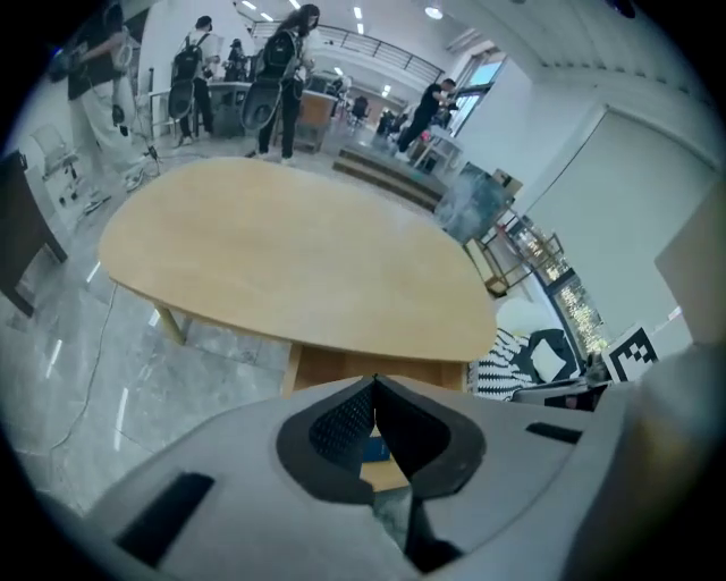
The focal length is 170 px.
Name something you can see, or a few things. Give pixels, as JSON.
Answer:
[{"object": "drawer", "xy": [339, 367]}]

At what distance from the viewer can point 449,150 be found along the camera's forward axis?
7.047 ft

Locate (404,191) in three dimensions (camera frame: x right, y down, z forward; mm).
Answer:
(429, -1242, 1949)

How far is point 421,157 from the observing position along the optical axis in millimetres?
2216

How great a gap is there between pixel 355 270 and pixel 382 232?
161mm

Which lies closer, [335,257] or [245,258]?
[245,258]

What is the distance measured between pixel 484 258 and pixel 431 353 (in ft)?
5.459

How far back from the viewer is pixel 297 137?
1.628 metres

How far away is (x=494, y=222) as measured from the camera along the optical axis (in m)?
1.486

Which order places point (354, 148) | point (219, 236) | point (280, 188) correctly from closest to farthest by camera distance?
point (219, 236), point (280, 188), point (354, 148)

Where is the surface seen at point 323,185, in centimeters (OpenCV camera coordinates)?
(-12.9, -29.5, 43.0)

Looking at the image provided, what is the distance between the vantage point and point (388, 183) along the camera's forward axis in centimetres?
187.3

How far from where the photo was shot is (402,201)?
1895 mm

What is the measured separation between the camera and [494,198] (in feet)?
4.689

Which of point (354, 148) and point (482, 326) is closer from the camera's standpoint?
point (482, 326)

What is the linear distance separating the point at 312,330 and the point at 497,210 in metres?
2.173

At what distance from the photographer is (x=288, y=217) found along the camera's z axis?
30.2 centimetres

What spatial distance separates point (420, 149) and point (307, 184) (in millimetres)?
3779
